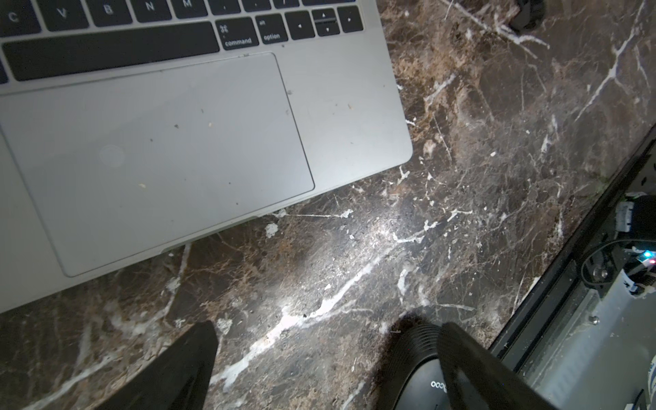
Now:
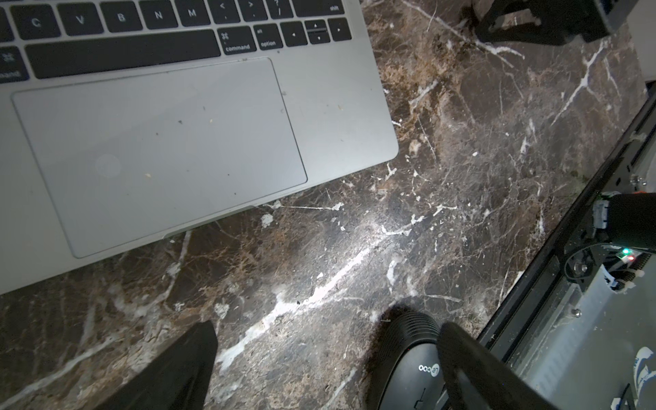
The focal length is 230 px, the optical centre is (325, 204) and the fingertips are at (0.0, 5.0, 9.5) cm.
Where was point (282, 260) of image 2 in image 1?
[287, 272]
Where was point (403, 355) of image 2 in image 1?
[415, 371]
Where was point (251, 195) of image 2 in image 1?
[254, 205]
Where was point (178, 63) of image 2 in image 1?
[172, 60]
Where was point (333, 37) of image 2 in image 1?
[343, 28]
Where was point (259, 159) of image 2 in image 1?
[262, 166]
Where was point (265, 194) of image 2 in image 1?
[269, 203]
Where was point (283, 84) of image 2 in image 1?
[288, 82]
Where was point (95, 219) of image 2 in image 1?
[87, 234]
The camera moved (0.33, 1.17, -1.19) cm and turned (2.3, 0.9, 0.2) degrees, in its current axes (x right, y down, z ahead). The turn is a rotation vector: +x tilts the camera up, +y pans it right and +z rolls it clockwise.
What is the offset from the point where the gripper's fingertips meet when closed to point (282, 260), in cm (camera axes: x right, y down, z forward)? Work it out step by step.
Match in image 1: (287, 272)
Lens distortion: small
Without the rotation = (287, 272) rotated by (-2.3, -0.9, -0.2) degrees = (283, 283)
Disparity in y = 283 - 260 = 23 px
Pixels from centre = 283 - 204 = 79 px
Depth = (focal length * move down - pixels from centre * move ahead) / disparity = (230 * 1.17 - 79 * (-1.19)) / 23 = (269.1 - (-94.01)) / 23 = 363.11 / 23 = 15.8 cm
Right of the camera ≈ -2.9 cm
Down from the camera ≈ 3.6 cm
From the fingertips = (right, down, depth) - fingertips = (-2.9, 3.6, 15.8) - (0.0, 5.0, 9.5) = (-2.9, -1.4, 6.3) cm
Is that point where the fingertips would close? no
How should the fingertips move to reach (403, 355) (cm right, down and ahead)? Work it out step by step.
Match in image 1: (415, 371)
Lens distortion: small
Without the rotation = (415, 371) rotated by (-2.3, -0.9, -0.2) degrees = (414, 384)
Disparity in y = 384 - 355 = 29 px
Pixels from centre = 384 - 204 = 180 px
Depth = (focal length * move down - pixels from centre * move ahead) / disparity = (230 * 1.17 - 180 * (-1.19)) / 29 = (269.1 - (-214.2)) / 29 = 483.3 / 29 = 16.7 cm
Right of the camera ≈ 5.7 cm
Down from the camera ≈ 10.3 cm
From the fingertips = (right, down, depth) - fingertips = (5.7, 10.3, 16.7) - (0.0, 5.0, 9.5) = (5.7, 5.3, 7.2) cm
Is that point where the fingertips would close? no
